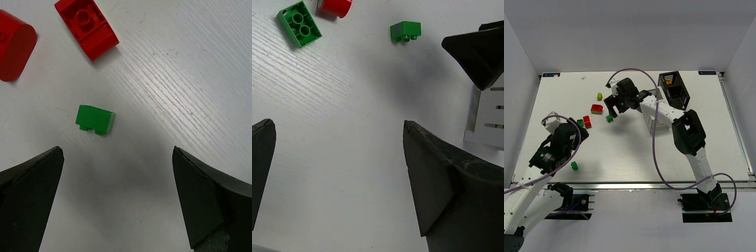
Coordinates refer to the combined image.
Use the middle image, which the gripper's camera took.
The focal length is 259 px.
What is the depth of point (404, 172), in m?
0.397
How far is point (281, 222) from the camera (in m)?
0.312
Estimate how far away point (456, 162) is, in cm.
8.4
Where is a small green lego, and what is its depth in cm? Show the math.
Pixel: (405, 31)
Opposite edges: (390, 31), (420, 31)
Size in pixels = 420 - 390 = 30 px
Actual size: about 4.4 cm
Distance = focal length * actual size / size in pixels = 259 * 4.4 / 30 = 38.0 cm
